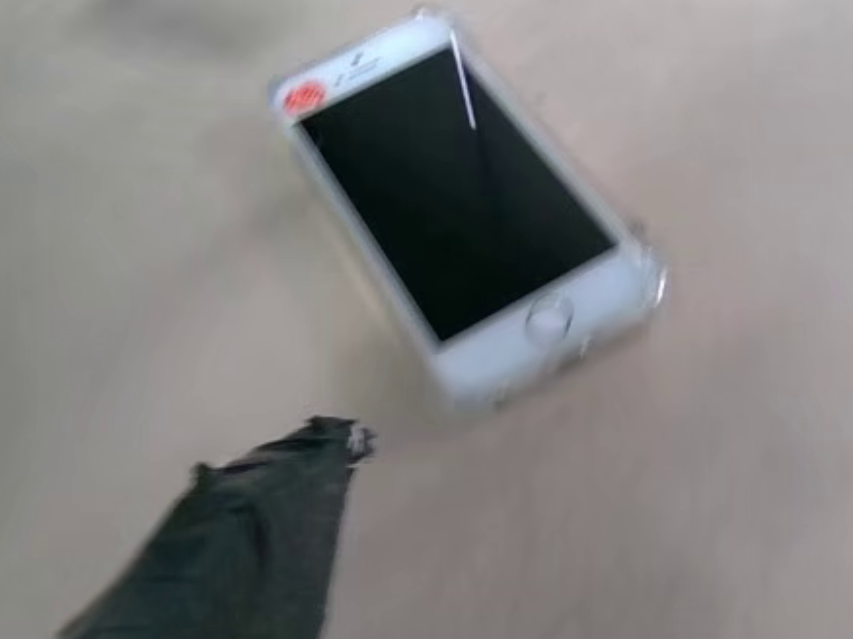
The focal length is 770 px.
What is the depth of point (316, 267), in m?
0.206
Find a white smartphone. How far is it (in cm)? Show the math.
Pixel: (505, 263)
Endpoints: (367, 257), (552, 145)
Span in the image = sqrt((552 - 367)**2 + (257 - 145)**2) = 216 px
Physical span ~ 5.8 cm
Depth = focal length * physical span / span in the image = 770 * 5.8 / 216 = 20.7 cm
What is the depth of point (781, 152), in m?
0.200
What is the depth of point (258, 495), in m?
0.073
